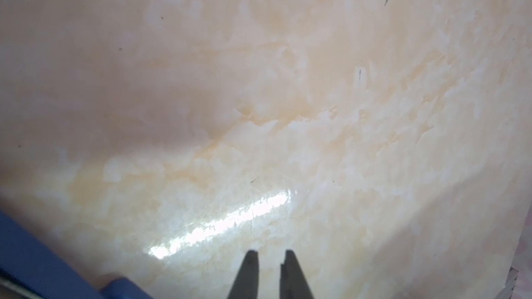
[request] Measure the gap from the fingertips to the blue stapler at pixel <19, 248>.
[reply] 91 mm
